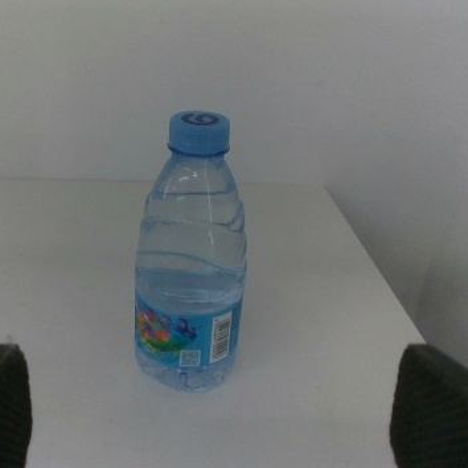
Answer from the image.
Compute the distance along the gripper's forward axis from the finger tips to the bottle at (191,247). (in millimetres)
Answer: roughly 202 millimetres
